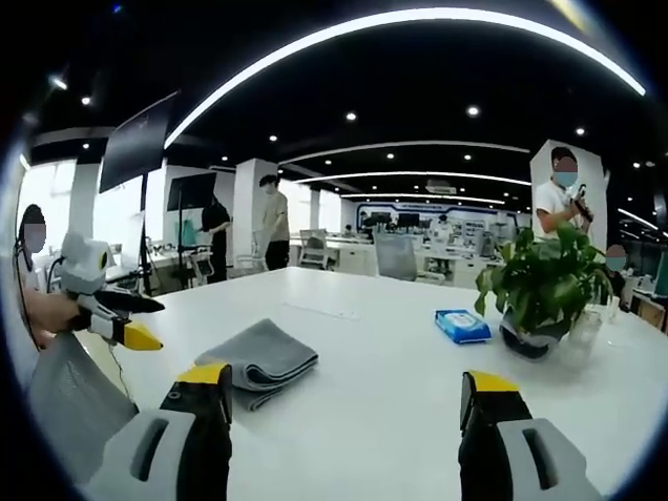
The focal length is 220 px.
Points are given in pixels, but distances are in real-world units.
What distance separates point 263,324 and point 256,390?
0.17m

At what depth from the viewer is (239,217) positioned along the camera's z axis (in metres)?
4.08

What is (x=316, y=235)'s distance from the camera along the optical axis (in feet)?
10.44

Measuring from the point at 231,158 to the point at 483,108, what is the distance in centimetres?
456.1

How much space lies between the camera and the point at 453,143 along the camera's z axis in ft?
10.44

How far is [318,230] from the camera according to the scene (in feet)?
10.39

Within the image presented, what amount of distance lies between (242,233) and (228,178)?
1503 mm

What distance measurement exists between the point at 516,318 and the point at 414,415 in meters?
0.31

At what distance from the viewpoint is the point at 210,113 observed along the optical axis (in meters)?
2.43

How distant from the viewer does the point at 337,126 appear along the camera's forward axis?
10.591 ft

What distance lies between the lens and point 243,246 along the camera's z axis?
13.239ft

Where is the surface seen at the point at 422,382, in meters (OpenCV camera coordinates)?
(0.155, 0.230, 0.315)

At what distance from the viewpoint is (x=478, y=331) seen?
1.450ft

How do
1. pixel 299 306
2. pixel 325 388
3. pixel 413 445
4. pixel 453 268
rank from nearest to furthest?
1. pixel 413 445
2. pixel 325 388
3. pixel 299 306
4. pixel 453 268

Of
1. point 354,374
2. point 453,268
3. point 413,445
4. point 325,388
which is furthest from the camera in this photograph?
point 453,268

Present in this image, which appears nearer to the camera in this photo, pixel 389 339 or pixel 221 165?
pixel 389 339

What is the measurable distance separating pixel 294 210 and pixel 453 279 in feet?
13.99

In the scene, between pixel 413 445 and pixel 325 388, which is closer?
pixel 413 445

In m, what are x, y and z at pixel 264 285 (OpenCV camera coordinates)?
(-0.321, 0.156, 0.973)

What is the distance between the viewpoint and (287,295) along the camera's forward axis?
2.730 ft

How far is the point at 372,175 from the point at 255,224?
3.03 metres

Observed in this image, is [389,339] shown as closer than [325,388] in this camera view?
No

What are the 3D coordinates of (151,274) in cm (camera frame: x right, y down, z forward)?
(-185.0, 20.3, 167.5)
